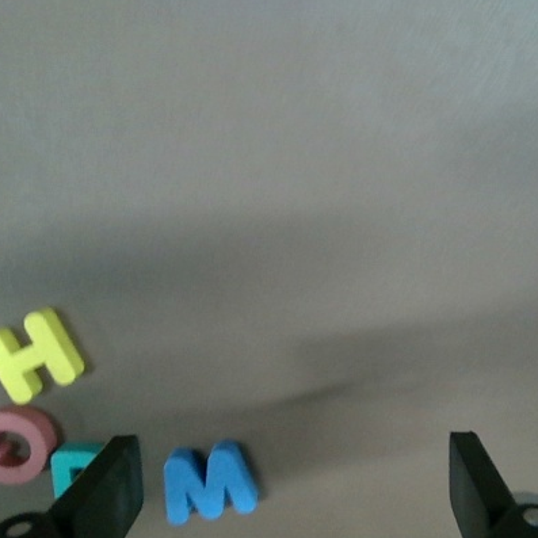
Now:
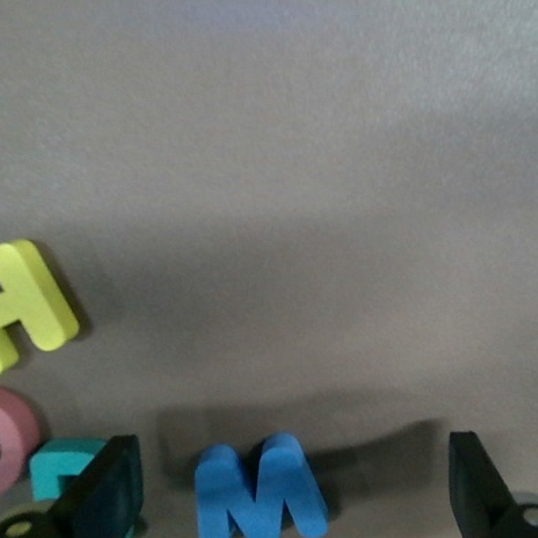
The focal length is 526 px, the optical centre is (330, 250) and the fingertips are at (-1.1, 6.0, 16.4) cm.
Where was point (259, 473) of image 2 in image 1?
[207, 468]
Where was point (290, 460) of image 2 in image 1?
[230, 459]
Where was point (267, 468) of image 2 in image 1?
[213, 465]
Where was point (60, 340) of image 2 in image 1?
[72, 377]
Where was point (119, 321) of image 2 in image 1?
[114, 361]
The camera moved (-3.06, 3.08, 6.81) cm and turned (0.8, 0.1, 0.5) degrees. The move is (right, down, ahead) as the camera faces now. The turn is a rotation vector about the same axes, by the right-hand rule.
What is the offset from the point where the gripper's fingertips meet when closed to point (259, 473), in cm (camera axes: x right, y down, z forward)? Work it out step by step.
In image 1: (207, 468)
Lens distortion: small
Without the rotation = (207, 468) rotated by (-0.8, -0.1, -0.5) degrees = (207, 478)
Disparity in x = 207 - 259 = -52 px
Pixels from centre = 207 - 330 = -123 px
Depth = (focal length × move right - pixels from centre × move ahead) / disparity = (526 × (-3.06) - (-123) × 6.81) / (-52) = (-1609.56 - (-837.63)) / (-52) = -771.93 / (-52) = 14.8 cm
Right of the camera = (x - centre x) × depth / focal length = (259 - 330) × 14.8 / 526 = -2.0 cm
Down from the camera = (y - centre y) × depth / focal length = (473 - 250) × 14.8 / 526 = 6.3 cm
From the fingertips = (right, down, depth) - fingertips = (-2.0, 6.3, 14.8) - (-1.1, 6.0, 16.4) = (-0.9, 0.3, -1.6) cm
Between the fingers? yes
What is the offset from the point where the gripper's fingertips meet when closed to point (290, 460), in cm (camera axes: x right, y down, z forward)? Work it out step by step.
In image 1: (230, 459)
Lens distortion: small
Without the rotation = (230, 459) rotated by (-0.8, -0.1, -0.5) degrees = (230, 468)
Disparity in x = 230 - 290 = -60 px
Pixels from centre = 230 - 330 = -100 px
Depth = (focal length × move right - pixels from centre × move ahead) / disparity = (526 × (-3.06) - (-100) × 6.81) / (-60) = (-1609.56 - (-681)) / (-60) = -928.56 / (-60) = 15.5 cm
Right of the camera = (x - centre x) × depth / focal length = (290 - 330) × 15.5 / 526 = -1.2 cm
Down from the camera = (y - centre y) × depth / focal length = (460 - 250) × 15.5 / 526 = 6.2 cm
From the fingertips = (right, down, depth) - fingertips = (-1.2, 6.2, 15.5) - (-1.1, 6.0, 16.4) = (-0.1, 0.2, -0.9) cm
Between the fingers? yes
